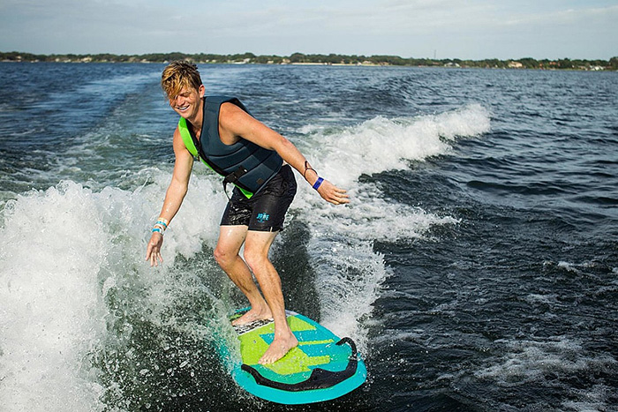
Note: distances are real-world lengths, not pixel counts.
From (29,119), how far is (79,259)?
47.3 feet

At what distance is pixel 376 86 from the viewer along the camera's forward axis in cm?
2878

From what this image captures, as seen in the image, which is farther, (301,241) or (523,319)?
(301,241)

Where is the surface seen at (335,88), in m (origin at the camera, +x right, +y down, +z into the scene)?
(1.53, -6.65, 27.11)

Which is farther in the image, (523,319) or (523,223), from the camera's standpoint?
(523,223)

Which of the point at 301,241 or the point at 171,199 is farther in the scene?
the point at 301,241

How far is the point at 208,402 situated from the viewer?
12.0 feet

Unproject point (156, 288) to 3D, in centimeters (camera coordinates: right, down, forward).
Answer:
(-163, 89, 511)

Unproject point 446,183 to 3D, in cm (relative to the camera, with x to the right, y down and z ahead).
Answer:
(306, -49, 1066)

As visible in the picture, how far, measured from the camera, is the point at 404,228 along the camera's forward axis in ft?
24.9

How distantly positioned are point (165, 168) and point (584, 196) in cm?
875

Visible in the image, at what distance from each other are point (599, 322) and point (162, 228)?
4366 millimetres

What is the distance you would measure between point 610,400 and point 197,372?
324 centimetres

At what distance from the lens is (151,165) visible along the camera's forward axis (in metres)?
10.3

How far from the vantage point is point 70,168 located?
10.0 m

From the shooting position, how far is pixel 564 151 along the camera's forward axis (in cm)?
1566

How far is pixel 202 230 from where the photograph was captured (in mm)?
6730

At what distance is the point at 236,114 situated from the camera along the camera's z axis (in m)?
3.72

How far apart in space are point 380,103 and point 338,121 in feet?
21.7

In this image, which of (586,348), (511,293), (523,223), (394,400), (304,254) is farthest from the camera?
(523,223)

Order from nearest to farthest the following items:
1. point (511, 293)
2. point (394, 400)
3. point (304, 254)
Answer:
point (394, 400) → point (511, 293) → point (304, 254)

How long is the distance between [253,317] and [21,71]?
62931 millimetres

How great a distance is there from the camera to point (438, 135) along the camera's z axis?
52.5 feet
